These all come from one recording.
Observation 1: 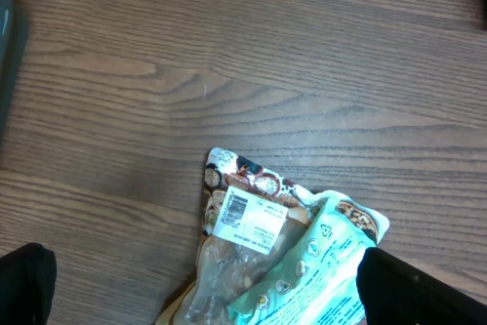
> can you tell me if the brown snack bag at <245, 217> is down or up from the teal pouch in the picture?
Up
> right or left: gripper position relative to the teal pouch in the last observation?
Left
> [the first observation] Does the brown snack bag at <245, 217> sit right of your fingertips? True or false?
True
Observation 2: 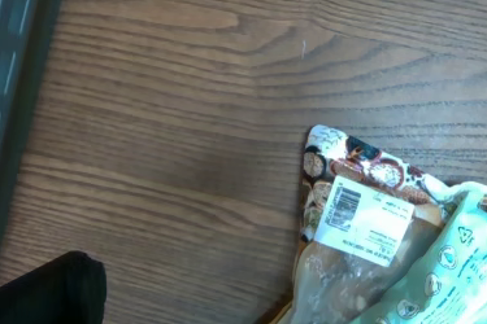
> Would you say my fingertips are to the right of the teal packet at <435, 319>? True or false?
False
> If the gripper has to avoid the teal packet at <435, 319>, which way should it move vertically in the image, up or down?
Up
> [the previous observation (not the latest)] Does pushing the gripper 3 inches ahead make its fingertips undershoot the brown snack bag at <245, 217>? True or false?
True
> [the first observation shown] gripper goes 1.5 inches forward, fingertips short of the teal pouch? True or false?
True
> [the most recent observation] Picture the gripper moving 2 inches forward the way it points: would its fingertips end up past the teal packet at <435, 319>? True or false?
False
